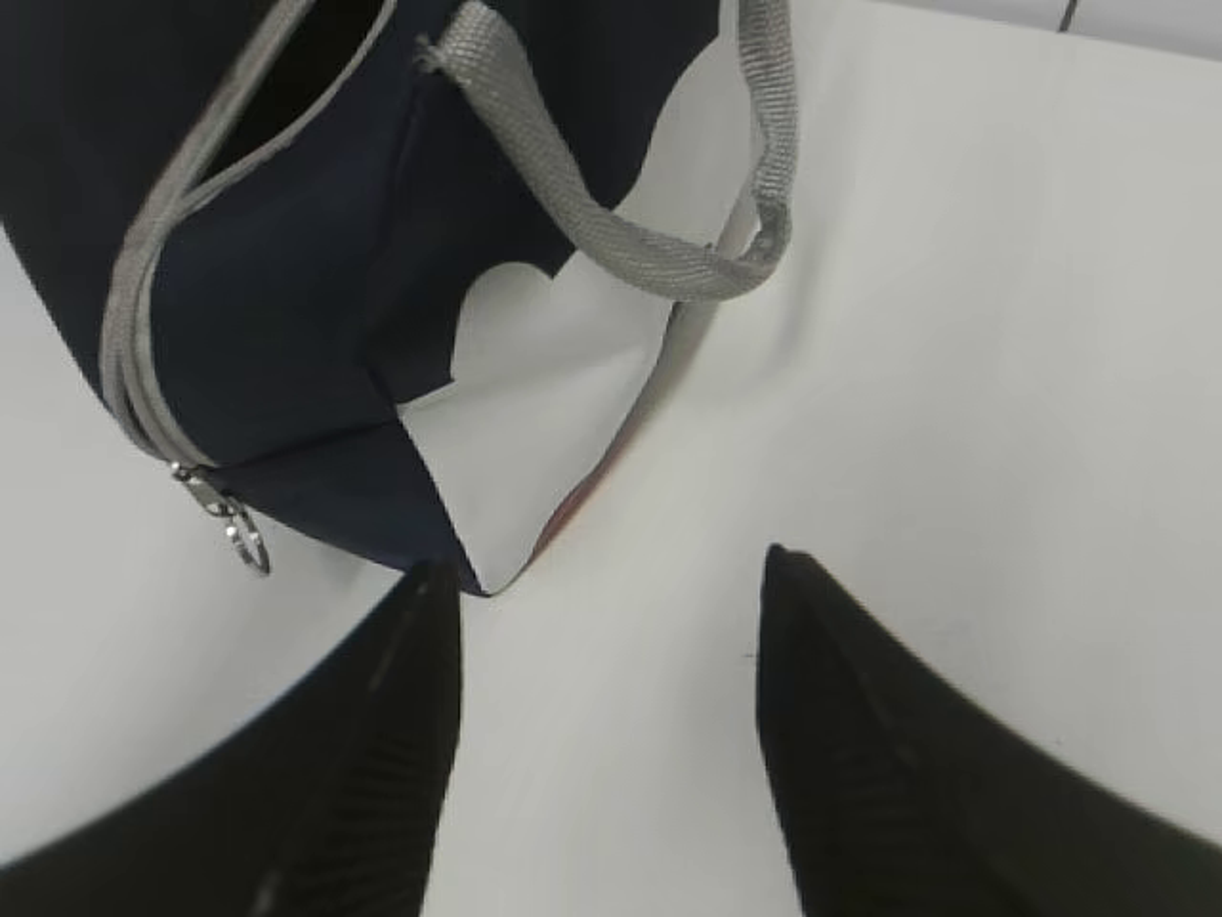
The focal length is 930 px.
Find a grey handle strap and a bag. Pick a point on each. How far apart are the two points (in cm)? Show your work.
Grey handle strap: pixel (482, 56), depth ≈ 18.8 cm
Bag: pixel (333, 239), depth ≈ 19.3 cm
Gap in the image plane ≈ 4.7 cm
Depth gap = 19.3 - 18.8 = 0.5 cm
Total distance = √(gap in the image plane² + depth gap²) = √(4.7² + 0.5²) = 4.7 cm
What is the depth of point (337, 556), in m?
0.354
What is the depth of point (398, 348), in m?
0.231
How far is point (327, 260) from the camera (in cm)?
19.5
